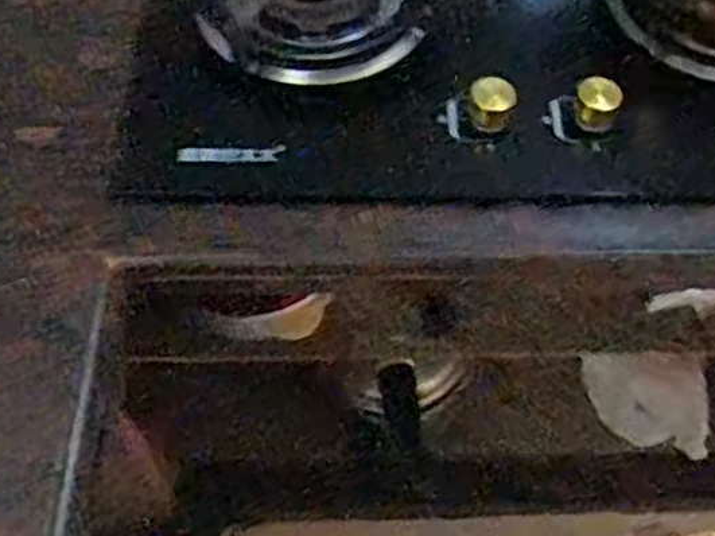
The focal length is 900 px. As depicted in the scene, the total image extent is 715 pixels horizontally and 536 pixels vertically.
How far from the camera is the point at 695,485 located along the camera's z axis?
1371mm

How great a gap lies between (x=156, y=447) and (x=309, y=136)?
2.138 ft

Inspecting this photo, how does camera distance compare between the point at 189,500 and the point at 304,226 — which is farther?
the point at 189,500

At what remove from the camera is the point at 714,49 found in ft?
2.66

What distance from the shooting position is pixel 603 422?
134.4cm

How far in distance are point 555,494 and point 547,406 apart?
15.6 centimetres

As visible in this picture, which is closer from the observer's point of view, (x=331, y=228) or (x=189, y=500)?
(x=331, y=228)

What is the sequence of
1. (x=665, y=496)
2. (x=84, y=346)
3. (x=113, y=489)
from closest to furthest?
(x=84, y=346) → (x=113, y=489) → (x=665, y=496)

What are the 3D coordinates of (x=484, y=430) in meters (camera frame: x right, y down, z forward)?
(0.196, 0.249, 1.387)

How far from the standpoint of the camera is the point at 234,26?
0.80 meters

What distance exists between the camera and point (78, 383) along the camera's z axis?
25.96 inches

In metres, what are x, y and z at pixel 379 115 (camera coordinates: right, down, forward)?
(0.019, -0.133, 0.775)

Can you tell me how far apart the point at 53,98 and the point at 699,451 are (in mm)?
1004

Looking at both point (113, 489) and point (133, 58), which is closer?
point (133, 58)

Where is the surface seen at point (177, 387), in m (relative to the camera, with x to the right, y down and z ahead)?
(-0.246, 0.162, 1.257)

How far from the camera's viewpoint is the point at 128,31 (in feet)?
2.69

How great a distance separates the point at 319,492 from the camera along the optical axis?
4.323 ft

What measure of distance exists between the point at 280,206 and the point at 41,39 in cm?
29.0

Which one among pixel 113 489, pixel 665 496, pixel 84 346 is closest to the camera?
pixel 84 346

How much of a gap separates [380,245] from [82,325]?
0.801 ft

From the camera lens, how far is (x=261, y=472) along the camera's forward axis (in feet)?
4.27

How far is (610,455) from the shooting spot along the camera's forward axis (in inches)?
53.56

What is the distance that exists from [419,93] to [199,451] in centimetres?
70.1
